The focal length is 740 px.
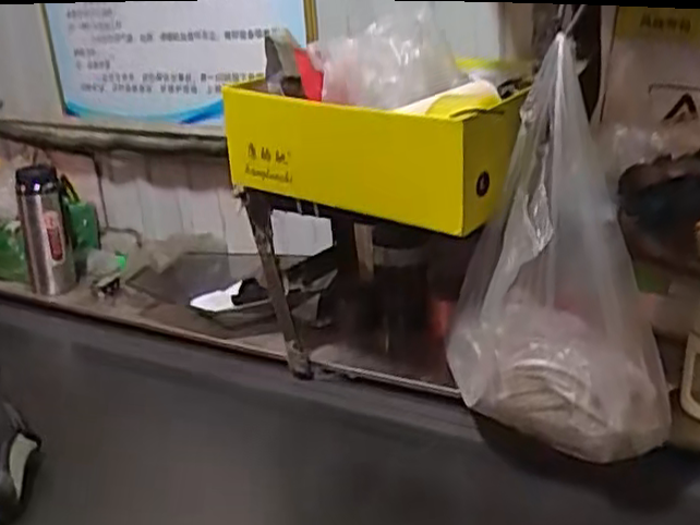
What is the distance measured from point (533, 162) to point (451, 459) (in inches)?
14.43

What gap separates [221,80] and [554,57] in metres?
0.525

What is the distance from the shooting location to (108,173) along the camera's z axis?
1429 millimetres

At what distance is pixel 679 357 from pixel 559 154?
38.0 cm

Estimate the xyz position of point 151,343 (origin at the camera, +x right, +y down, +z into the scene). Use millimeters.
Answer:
(-307, 125, 1148)

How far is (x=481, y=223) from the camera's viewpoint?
2.579 ft

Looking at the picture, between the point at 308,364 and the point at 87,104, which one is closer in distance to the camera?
the point at 308,364

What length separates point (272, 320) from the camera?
112.1 cm

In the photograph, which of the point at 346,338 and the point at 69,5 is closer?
the point at 346,338

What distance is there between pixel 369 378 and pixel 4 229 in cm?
75.8

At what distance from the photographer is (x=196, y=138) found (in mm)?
1240

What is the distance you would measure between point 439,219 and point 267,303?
29.0 centimetres

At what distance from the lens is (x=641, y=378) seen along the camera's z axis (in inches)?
29.71

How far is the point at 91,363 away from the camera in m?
1.178

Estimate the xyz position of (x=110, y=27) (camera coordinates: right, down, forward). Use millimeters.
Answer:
(-392, -385, 1219)

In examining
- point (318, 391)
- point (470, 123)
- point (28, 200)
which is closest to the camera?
point (470, 123)

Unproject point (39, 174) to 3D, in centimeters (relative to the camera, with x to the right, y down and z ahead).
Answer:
(-52.1, -14.7, 125.1)

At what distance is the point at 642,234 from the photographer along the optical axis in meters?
0.756

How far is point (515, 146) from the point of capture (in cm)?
73.3

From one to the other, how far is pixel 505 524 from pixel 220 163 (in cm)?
69.8

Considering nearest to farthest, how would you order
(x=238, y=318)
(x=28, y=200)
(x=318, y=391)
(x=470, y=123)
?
(x=470, y=123) → (x=318, y=391) → (x=238, y=318) → (x=28, y=200)

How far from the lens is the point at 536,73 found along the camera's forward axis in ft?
2.349

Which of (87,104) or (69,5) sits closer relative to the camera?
(69,5)
